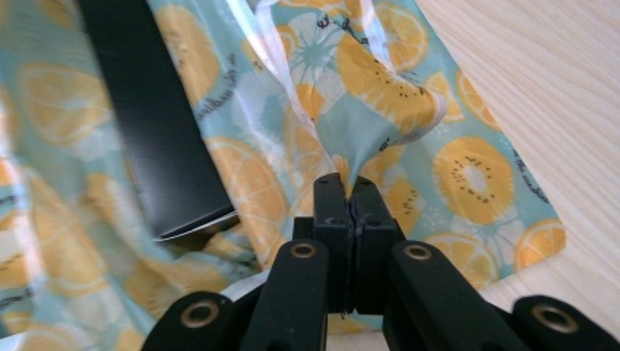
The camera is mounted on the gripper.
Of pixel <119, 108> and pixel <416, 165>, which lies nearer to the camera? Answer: pixel <119, 108>
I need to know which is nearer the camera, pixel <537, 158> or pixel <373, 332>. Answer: pixel <373, 332>
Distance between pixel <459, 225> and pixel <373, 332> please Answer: 7.3 cm
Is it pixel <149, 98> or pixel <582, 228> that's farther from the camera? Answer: pixel <582, 228>
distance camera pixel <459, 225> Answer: 17.1 cm
